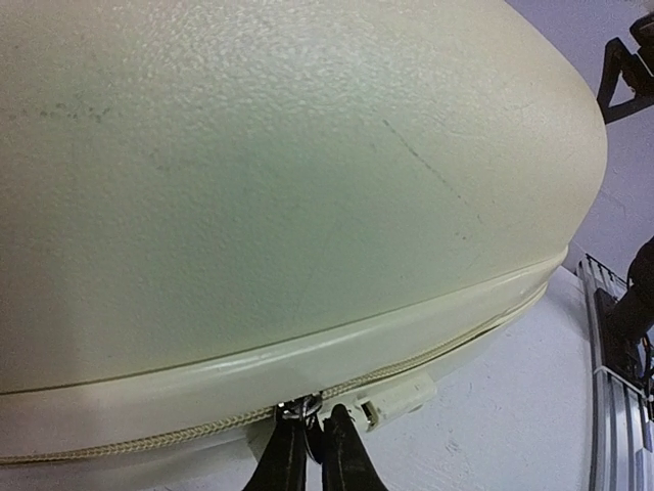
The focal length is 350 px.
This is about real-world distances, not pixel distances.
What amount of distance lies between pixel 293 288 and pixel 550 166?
0.09 m

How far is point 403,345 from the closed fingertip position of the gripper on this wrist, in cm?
3.4

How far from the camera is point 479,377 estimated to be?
25.9cm

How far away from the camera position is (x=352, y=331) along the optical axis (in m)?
0.08

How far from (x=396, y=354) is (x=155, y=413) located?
68 millimetres

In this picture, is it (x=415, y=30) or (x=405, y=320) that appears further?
(x=405, y=320)

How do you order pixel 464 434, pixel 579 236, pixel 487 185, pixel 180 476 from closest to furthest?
1. pixel 487 185
2. pixel 180 476
3. pixel 464 434
4. pixel 579 236

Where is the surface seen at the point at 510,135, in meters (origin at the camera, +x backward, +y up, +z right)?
(-0.073, 0.025, 0.046)

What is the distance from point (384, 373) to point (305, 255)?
0.214ft

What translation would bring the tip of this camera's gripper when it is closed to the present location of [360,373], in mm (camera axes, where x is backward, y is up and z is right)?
(-1, 15, 13)

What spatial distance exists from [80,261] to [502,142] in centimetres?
8.7

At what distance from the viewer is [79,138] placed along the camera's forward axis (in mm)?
36

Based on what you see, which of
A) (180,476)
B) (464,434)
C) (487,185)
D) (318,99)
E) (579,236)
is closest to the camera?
(318,99)

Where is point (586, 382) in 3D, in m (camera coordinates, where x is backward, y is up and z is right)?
(-0.281, -0.154, 0.290)

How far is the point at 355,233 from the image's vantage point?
0.208ft

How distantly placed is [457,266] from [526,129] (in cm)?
4.2

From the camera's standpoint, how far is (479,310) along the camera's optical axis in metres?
0.12

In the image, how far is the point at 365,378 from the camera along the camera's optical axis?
0.10 m

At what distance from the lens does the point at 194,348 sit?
6.0cm

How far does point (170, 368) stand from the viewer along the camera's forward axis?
6.0cm

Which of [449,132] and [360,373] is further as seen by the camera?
[360,373]

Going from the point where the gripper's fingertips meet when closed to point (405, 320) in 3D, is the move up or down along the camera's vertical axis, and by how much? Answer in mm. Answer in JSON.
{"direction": "up", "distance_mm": 32}

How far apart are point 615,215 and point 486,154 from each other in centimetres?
60.7

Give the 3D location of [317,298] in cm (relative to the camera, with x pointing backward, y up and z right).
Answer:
(-6.9, -1.1, 0.0)

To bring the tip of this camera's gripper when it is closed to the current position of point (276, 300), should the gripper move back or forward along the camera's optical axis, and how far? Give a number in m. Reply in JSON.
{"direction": "back", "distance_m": 0.030}

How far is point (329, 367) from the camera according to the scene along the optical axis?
0.270ft

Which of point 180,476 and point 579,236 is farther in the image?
point 579,236
